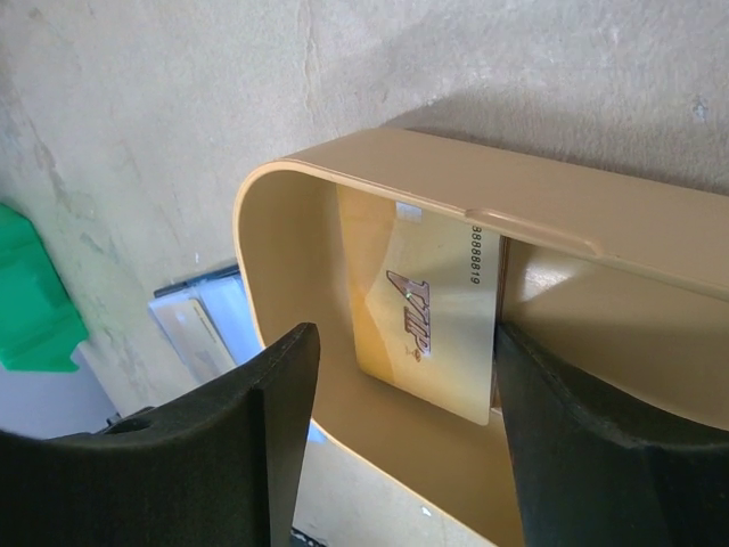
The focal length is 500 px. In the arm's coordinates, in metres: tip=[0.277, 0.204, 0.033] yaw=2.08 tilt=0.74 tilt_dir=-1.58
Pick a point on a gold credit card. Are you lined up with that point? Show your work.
Gold credit card: pixel (425, 261)
Where the gripper would land, going straight down: (423, 319)
Offset right in the picture ≈ 0.002 m
Offset up in the picture ≈ 0.022 m
Picture right, in the arm's axes = (cos(yaw), sin(yaw)) = (cos(2.08), sin(2.08)) = (-0.487, 0.873)
Picture up, in the arm's axes = (-sin(yaw), cos(yaw)) = (-0.873, -0.487)
Move = offset right × picture right + offset up × picture up = 0.002 × (-0.487, 0.873) + 0.022 × (-0.873, -0.487) = (-0.020, -0.009) m
Target = tip + move = (0.277, 0.204) + (-0.020, -0.009) = (0.257, 0.195) m
Distance to move = √((-0.020)² + (-0.009)²) = 0.022 m
Lined up (within 0.02 m)? 0.022 ≥ 0.02, so no
